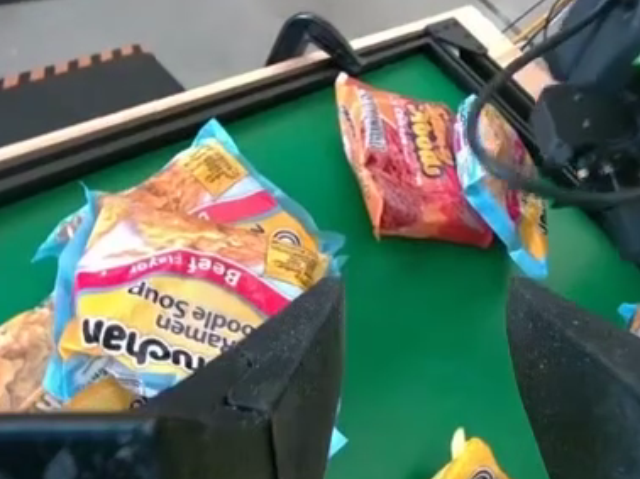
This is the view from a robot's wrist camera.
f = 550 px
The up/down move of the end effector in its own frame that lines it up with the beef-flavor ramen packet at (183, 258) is 5.9cm down.
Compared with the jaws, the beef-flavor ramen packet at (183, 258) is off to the left.
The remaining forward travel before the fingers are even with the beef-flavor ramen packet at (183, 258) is 14.4cm.
